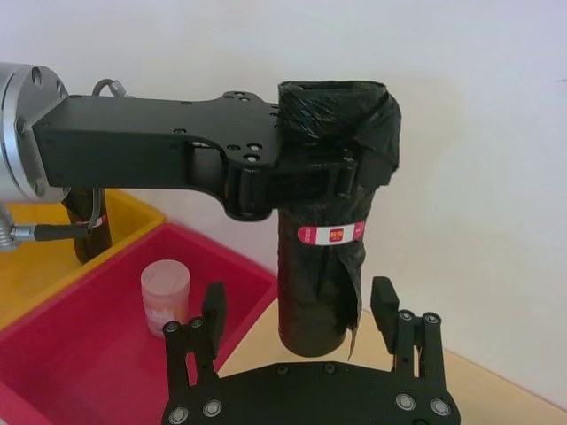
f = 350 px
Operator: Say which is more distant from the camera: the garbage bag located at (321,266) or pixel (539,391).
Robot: pixel (539,391)
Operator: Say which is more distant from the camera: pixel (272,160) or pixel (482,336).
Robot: pixel (482,336)
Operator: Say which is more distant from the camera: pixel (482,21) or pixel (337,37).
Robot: pixel (337,37)
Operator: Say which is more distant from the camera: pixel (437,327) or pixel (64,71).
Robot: pixel (64,71)
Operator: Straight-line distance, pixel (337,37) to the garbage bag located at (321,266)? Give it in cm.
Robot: 18.9
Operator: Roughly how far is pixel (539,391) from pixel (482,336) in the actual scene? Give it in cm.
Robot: 7.7
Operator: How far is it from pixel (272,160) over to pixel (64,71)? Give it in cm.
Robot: 43.7
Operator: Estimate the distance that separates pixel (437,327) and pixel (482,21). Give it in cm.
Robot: 19.9
